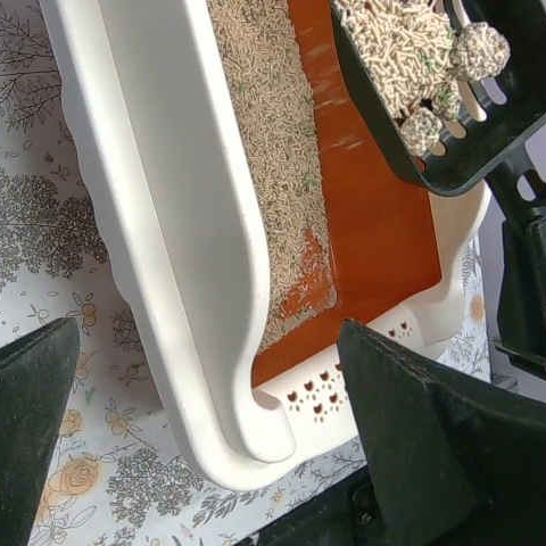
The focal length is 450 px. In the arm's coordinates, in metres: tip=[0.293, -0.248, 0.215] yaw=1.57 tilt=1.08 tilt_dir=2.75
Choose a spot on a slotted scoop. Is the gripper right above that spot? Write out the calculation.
Slotted scoop: at (534, 82)
Spot straight below the gripper: (48, 319)
Offset right in the image ≈ 0.173 m
Offset up in the image ≈ 0.124 m
Image right, in the arm's axes = (cos(yaw), sin(yaw)) = (cos(1.57), sin(1.57)) = (0.001, 1.000)
Image up, in the arm's axes = (-sin(yaw), cos(yaw)) = (-1.000, 0.001)
Move = offset right * image right + offset up * image up = 0.173 * (0.001, 1.000) + 0.124 * (-1.000, 0.001) = (-0.124, 0.173) m
Target = tip + move = (0.293, -0.248) + (-0.124, 0.173) = (0.169, -0.075) m
Length of the move = sqrt((-0.124)^2 + 0.173^2) = 0.213 m
Lined up (within 0.02 m)? 0.213 >= 0.02, so no
